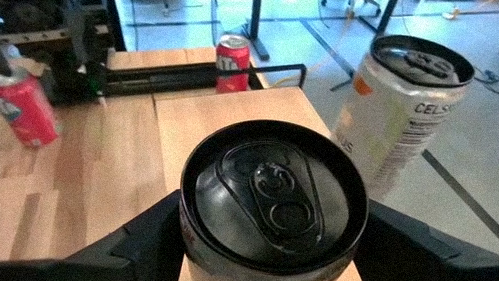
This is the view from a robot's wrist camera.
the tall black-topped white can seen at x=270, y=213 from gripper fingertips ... 30 mm
